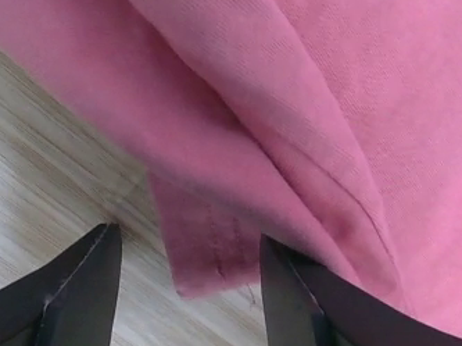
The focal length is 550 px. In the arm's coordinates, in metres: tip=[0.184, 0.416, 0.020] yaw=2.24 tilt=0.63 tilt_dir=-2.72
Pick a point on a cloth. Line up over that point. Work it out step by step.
Cloth: pixel (362, 52)
Spot straight below the gripper: (186, 241)
Gap right in the picture ≈ 0.049 m
Gap up in the picture ≈ 0.051 m
Picture right, in the arm's axes = (cos(yaw), sin(yaw)) = (cos(2.24), sin(2.24)) = (-0.620, 0.784)
Picture up, in the arm's axes = (-sin(yaw), cos(yaw)) = (-0.784, -0.620)
Move = gap right · picture right + gap up · picture up = 0.049 · (-0.620, 0.784) + 0.051 · (-0.784, -0.620) = (-0.070, 0.007) m
New position = tip + move = (0.184, 0.416) + (-0.070, 0.007) = (0.114, 0.423) m
Length of the move = √((-0.070)² + 0.007²) = 0.070 m
Lined up already (within 0.02 m)? 0.070 ≥ 0.02, so no
